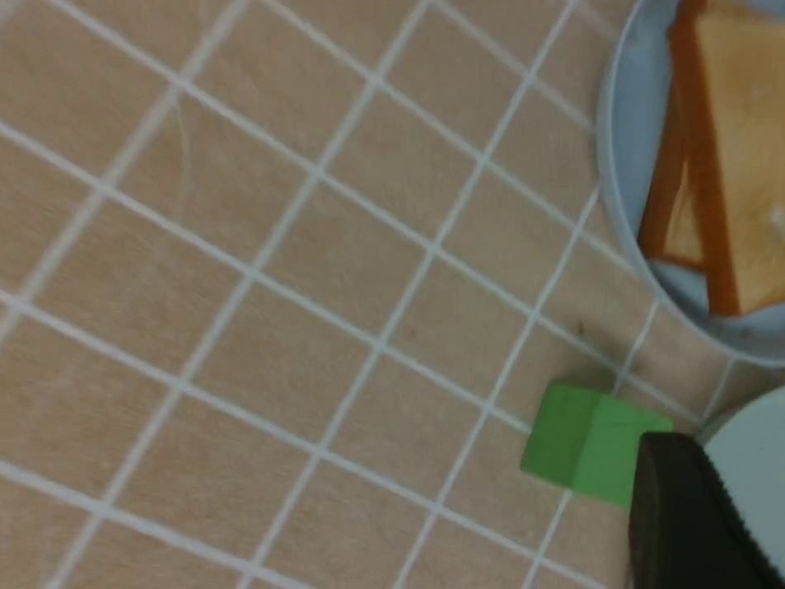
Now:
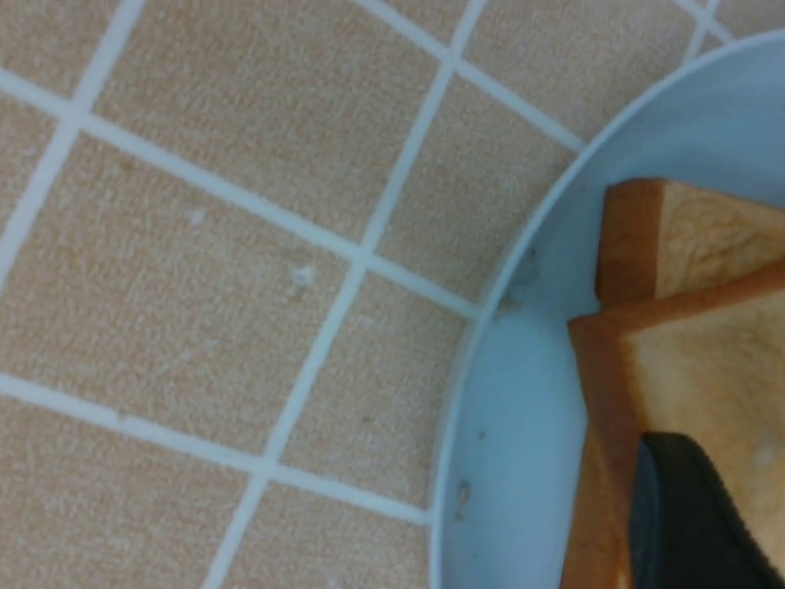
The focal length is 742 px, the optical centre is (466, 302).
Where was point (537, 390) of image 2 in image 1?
[638, 82]
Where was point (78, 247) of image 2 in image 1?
out of view
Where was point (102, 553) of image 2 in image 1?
[458, 89]
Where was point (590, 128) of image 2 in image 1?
out of view
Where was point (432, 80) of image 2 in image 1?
out of view
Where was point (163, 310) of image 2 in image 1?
out of view
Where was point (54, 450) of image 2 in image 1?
[446, 37]
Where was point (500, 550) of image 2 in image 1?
[618, 154]
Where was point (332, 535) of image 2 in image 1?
[544, 121]
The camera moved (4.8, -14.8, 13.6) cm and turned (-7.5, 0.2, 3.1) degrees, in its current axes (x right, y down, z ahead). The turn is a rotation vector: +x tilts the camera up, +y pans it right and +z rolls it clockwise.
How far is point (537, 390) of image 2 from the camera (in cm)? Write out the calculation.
In image 1: (638, 82)
Lens distortion: small
Without the rotation = (638, 82) rotated by (7.5, -0.2, -3.1) degrees = (628, -38)
Parallax in y = -38 - 390 = -428 px
Pixels from centre = -38 - 302 = -340 px
Depth = (focal length * move down - pixels from centre * move ahead) / parallax = (742 * (-14.8) - (-340) * 13.6) / (-428) = (-10981.6 - (-4624)) / (-428) = -6357.6 / (-428) = 14.9 cm
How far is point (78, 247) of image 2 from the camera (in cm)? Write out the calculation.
In image 1: out of view, so can't triangulate
Depth ~ 11.1 cm
